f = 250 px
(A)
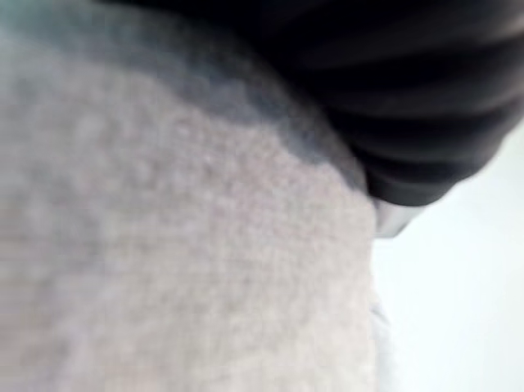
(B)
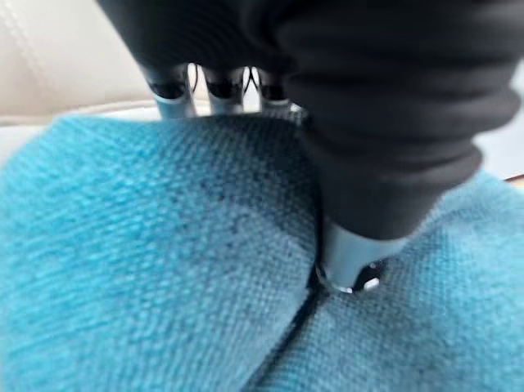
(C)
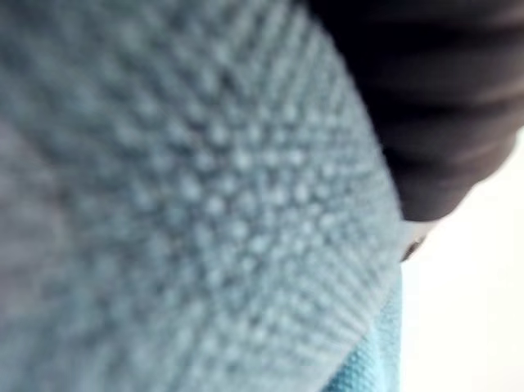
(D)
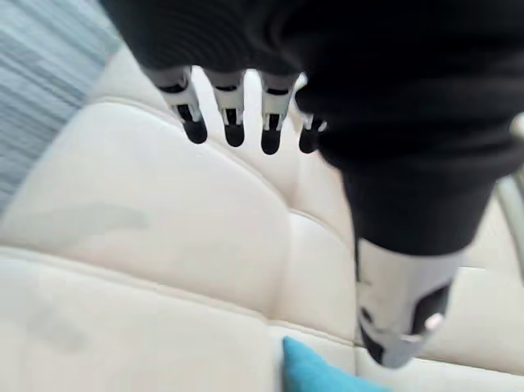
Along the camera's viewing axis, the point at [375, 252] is 6.6 cm out.
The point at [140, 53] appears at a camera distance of 6.9 cm.
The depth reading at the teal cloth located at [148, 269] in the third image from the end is 6.4 cm.
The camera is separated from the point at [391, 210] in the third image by 7.0 cm.
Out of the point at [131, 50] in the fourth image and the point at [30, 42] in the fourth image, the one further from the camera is the point at [30, 42] in the fourth image.
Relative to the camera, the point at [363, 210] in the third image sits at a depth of 5.8 cm.
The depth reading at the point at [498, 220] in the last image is 61.7 cm.
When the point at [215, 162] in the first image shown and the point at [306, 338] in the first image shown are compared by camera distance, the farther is the point at [306, 338] in the first image shown.
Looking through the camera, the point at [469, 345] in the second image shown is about 8.3 cm away.
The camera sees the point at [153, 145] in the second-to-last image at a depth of 3.3 cm.
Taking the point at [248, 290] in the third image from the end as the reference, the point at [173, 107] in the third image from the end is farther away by 4.2 cm.
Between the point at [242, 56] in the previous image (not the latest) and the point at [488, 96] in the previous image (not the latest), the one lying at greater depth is the point at [488, 96] in the previous image (not the latest).
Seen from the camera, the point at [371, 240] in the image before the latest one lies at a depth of 6.2 cm.
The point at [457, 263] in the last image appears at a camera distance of 6.4 cm.
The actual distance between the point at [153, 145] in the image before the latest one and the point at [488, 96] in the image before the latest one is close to 9.2 cm.
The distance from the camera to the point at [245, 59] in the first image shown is 5.5 cm.
